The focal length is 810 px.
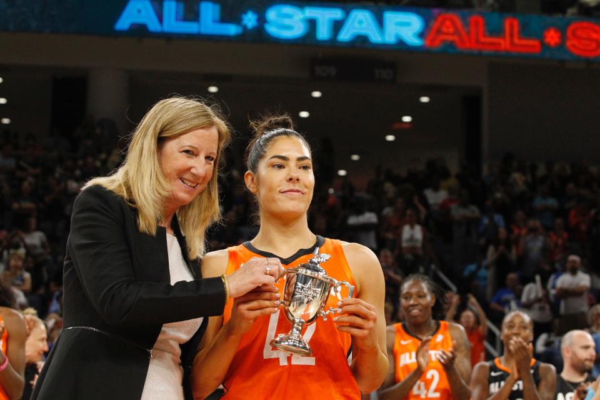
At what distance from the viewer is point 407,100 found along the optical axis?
18016 mm

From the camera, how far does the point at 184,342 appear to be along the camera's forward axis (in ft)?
8.42

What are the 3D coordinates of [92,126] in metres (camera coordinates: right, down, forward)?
(-3.85, -1.36, 15.02)

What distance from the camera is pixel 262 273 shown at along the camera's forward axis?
2.34 meters

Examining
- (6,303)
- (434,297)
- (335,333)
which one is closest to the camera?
(335,333)

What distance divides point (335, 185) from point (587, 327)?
264 inches

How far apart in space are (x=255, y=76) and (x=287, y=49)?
2.74 feet

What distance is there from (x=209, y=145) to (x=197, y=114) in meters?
0.11

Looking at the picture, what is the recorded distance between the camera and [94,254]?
7.43 ft

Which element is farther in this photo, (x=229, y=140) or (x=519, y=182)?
(x=519, y=182)

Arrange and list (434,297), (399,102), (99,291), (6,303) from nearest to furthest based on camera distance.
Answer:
(99,291)
(6,303)
(434,297)
(399,102)

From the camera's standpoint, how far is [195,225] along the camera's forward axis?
2.74 meters

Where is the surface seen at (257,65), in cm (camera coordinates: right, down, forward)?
(-84, -266, 1605)

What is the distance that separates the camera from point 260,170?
2971mm

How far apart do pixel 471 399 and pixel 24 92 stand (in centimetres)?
1463

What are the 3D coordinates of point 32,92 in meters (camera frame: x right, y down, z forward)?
(-5.92, -2.38, 17.92)

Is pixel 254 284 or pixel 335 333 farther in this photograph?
pixel 335 333

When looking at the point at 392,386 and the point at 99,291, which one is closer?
the point at 99,291

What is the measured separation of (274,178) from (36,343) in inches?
128

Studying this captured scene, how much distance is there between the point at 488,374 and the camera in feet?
19.7

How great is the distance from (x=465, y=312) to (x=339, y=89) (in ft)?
30.8

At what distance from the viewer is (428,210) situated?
47.5 ft

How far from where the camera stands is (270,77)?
1627 centimetres
